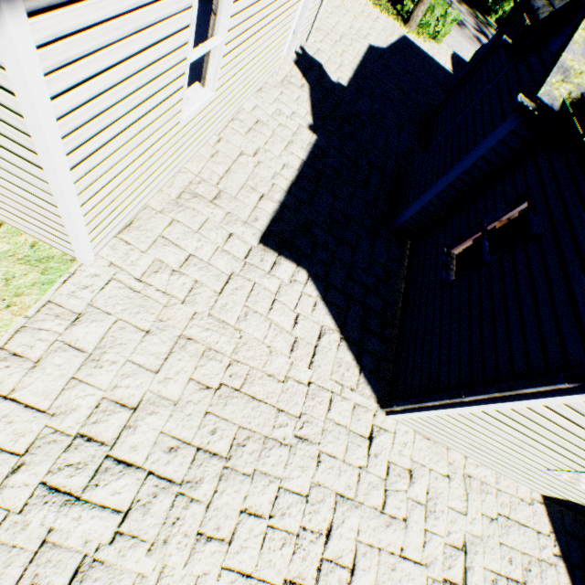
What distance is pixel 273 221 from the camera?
5406 millimetres

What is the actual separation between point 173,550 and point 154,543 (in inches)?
8.3

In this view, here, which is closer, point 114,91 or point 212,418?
point 114,91

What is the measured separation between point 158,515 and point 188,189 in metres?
4.48

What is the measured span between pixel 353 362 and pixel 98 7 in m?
4.81

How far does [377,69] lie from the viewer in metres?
10.5

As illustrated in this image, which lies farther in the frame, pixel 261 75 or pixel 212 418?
pixel 261 75

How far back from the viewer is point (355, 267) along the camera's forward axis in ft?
19.0

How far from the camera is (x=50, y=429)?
2.98 meters

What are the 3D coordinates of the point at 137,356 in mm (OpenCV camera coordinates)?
(-1891, 787, 3570)

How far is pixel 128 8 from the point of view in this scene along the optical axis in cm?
229

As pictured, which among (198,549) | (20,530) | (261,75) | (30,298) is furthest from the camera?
(261,75)

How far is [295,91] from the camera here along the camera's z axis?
7609 millimetres

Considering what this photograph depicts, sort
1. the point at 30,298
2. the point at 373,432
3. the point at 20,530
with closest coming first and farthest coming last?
the point at 20,530
the point at 30,298
the point at 373,432

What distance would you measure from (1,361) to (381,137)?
9396 millimetres

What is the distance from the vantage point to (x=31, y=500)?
272cm

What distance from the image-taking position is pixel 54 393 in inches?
122

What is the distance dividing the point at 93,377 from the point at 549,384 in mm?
4664

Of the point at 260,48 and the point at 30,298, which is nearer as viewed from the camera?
the point at 30,298

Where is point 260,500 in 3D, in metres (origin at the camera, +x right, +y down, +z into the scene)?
(-0.37, 2.47, 3.47)

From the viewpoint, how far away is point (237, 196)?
17.4 feet

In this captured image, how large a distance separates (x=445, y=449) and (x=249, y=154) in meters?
6.47

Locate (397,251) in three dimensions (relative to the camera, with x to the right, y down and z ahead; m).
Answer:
(2.34, -0.91, 6.54)
